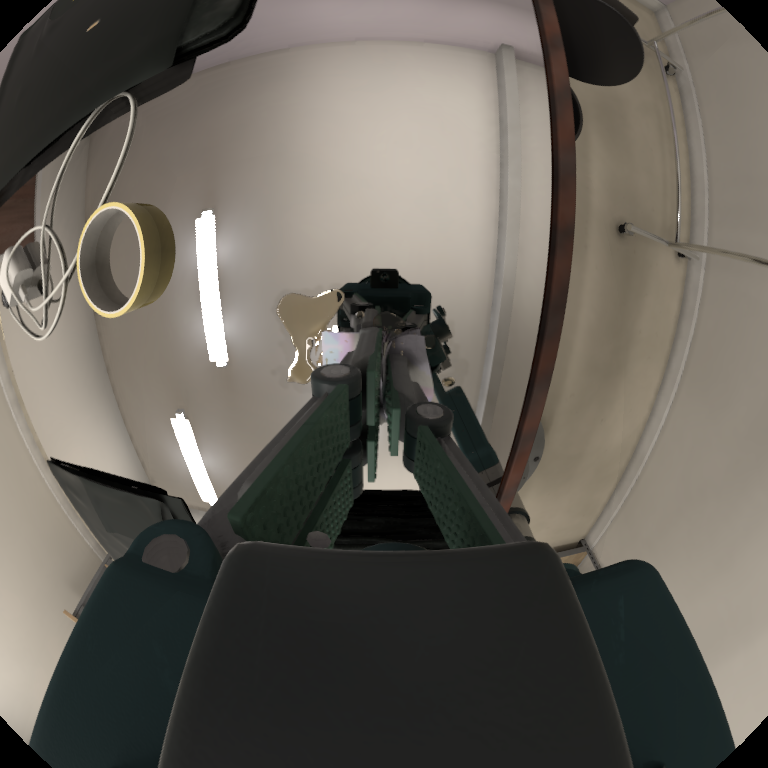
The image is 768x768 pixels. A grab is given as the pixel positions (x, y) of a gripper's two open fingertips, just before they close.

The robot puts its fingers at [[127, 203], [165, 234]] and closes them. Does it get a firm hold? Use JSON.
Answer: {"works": false, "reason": "finger_hits_object"}

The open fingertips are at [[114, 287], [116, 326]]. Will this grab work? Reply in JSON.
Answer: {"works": true}

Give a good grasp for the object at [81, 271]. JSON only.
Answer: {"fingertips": [[119, 227], [121, 189]]}

